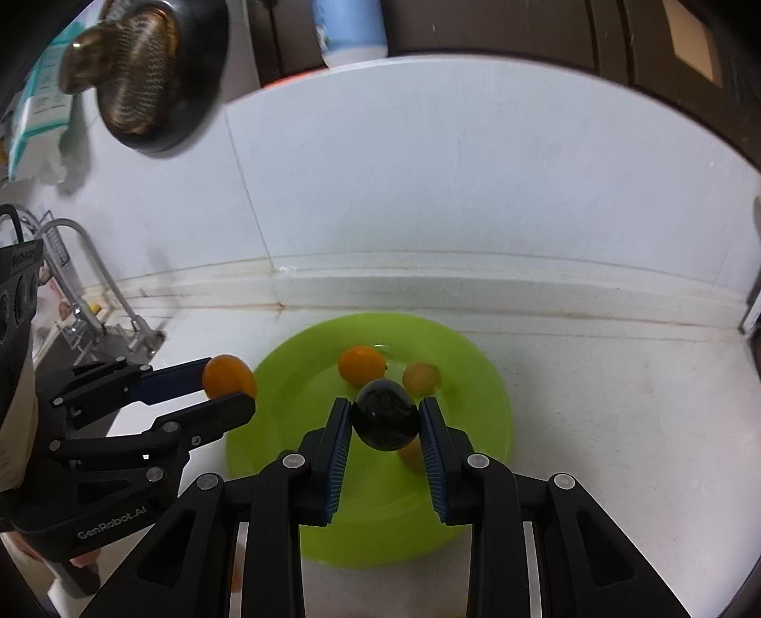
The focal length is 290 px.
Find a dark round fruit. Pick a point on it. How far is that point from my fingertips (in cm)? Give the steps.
Where the fingertips would meet: pixel (386, 408), depth ≈ 12.9 cm
Dark round fruit: pixel (384, 415), depth ≈ 11.0 cm
Forward = object depth − fingertip depth = 11.0 − 12.9 = -1.9 cm
Right of the fingertips ≈ -0.1 cm
Down from the fingertips ≈ -0.2 cm
Straight-line distance = √(forward² + right² + down²) = √((-1.9)² + (-0.1)² + (-0.2)²) = 1.9 cm
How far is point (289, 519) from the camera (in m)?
0.056
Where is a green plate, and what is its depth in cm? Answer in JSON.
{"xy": [384, 522], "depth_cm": 15.4}
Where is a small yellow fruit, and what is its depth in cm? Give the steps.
Pixel: (421, 378)
Edges: (402, 379), (440, 379)
Span in pixels = 440 − 402 = 38 px
Real span ≈ 2.9 cm
Depth = focal length × real span ÷ span in pixels = 290 × 2.9 ÷ 38 = 22.1 cm
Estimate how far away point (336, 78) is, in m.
0.172
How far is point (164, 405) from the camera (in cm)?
25.2
